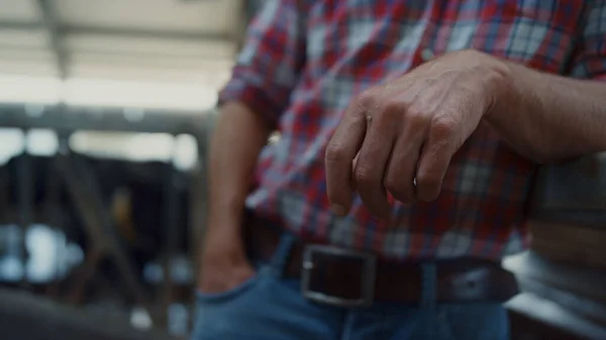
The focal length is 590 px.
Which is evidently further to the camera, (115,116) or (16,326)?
(115,116)

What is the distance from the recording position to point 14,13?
0.74 m

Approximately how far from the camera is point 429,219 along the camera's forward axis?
57 cm

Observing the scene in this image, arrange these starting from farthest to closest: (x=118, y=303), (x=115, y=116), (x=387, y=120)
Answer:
(x=118, y=303), (x=115, y=116), (x=387, y=120)

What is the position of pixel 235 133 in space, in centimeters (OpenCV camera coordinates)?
(-10, -5, 83)

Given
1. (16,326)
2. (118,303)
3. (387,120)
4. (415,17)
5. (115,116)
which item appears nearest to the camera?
(387,120)

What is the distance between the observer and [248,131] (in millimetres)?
831

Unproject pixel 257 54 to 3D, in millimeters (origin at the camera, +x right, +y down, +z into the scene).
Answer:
(-63, -158, 809)

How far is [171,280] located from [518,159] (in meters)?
1.61

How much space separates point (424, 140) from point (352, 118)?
0.06 meters

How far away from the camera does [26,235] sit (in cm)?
177

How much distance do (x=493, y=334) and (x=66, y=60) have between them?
2.23 ft

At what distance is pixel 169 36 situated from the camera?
1699 mm

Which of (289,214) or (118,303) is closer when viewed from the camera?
(289,214)

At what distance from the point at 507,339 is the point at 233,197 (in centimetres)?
41

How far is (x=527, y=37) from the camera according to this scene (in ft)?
1.78

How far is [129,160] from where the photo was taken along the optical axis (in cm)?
188

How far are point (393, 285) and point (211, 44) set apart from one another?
170cm

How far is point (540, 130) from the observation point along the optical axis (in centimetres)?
45

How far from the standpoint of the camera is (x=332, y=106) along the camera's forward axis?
0.67m

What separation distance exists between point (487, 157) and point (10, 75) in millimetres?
563

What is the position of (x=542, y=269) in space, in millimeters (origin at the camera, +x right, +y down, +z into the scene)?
(181, 76, 446)

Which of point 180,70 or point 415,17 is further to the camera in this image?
point 180,70
